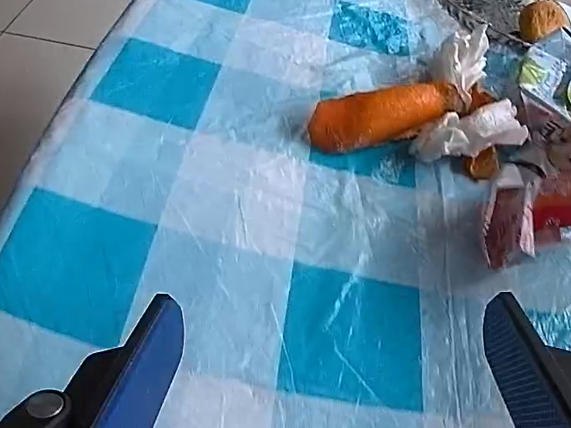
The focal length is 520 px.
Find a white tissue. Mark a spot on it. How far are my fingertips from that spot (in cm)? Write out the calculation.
Where the fingertips would meet: at (329, 302), depth: about 13.1 cm
White tissue: at (493, 126), depth: about 24.5 cm
Forward = object depth - fingertip depth = 24.5 - 13.1 = 11.4 cm
Right of the fingertips: about 8.1 cm
Down from the fingertips: about -5.6 cm
Straight-line distance = sqrt(forward^2 + right^2 + down^2) = sqrt(11.4^2 + 8.1^2 + (-5.6)^2) = 15.1 cm
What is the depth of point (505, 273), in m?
0.225
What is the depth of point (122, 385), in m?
0.080
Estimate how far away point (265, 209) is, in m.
0.211
